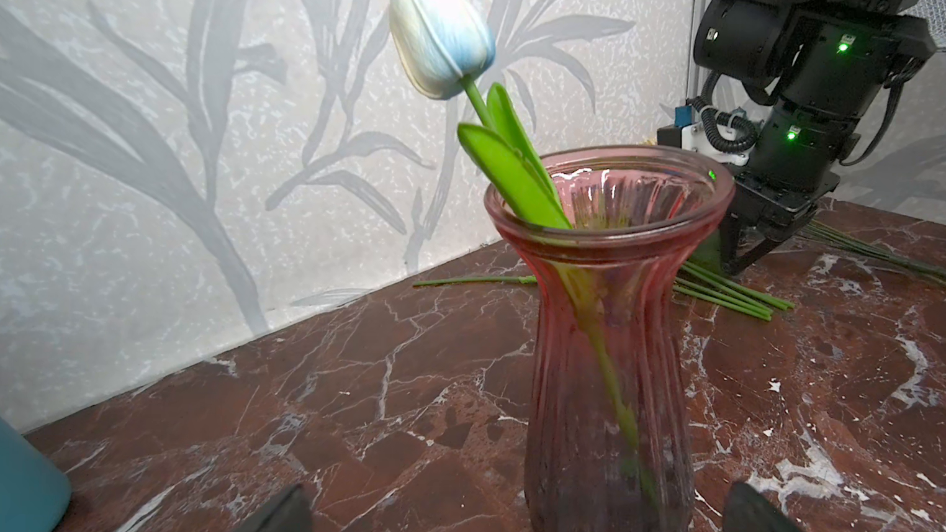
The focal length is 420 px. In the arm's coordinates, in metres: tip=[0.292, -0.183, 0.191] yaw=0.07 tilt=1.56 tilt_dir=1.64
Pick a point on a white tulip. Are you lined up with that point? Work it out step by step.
White tulip: pixel (441, 35)
Going straight down, the gripper lands: below the image
Gap right in the image ≈ -0.016 m
Gap up in the image ≈ 0.104 m
Image right, in the arm's axes = (cos(yaw), sin(yaw)) = (cos(0.07), sin(0.07)) = (0.998, 0.070)
Image up, in the arm's axes = (-sin(yaw), cos(yaw)) = (-0.070, 0.998)
Move = gap right × image right + gap up × image up = -0.016 × (0.998, 0.070) + 0.104 × (-0.070, 0.998) = (-0.023, 0.103) m
Target = tip + move = (0.292, -0.183) + (-0.023, 0.103) = (0.269, -0.080) m
Distance to move = √((-0.023)² + 0.103²) = 0.106 m
Lined up (within 0.02 m)? 0.106 ≥ 0.02, so no
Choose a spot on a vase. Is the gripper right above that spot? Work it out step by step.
Vase: pixel (607, 480)
Going straight down, the gripper lands: below the image
Gap right in the image ≈ 0.034 m
Gap up in the image ≈ 0.077 m
Image right, in the arm's axes = (cos(yaw), sin(yaw)) = (cos(0.07), sin(0.07)) = (0.998, 0.070)
Image up, in the arm's axes = (-sin(yaw), cos(yaw)) = (-0.070, 0.998)
Move = gap right × image right + gap up × image up = 0.034 × (0.998, 0.070) + 0.077 × (-0.070, 0.998) = (0.029, 0.079) m
Target = tip + move = (0.292, -0.183) + (0.029, 0.079) = (0.321, -0.104) m
Distance to move = √(0.029² + 0.079²) = 0.084 m
Lined up (within 0.02 m)? 0.084 ≥ 0.02, so no
